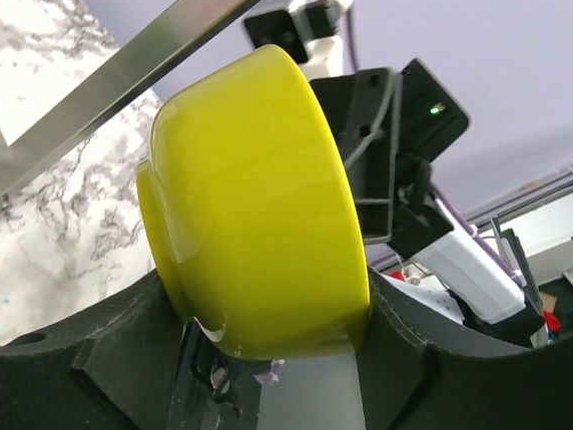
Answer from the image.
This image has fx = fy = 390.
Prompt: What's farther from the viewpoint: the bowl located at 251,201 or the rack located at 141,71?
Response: the rack

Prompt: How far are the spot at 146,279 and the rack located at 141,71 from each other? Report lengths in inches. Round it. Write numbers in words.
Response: four inches

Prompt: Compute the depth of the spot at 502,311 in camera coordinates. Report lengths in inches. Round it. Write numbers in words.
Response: seventeen inches

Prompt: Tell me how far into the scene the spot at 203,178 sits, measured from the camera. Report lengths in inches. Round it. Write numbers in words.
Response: four inches

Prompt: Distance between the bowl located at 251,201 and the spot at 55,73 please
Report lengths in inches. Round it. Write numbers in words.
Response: seventeen inches

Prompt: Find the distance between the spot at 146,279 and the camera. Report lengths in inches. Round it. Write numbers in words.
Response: five inches

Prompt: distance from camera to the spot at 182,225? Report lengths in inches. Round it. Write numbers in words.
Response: four inches

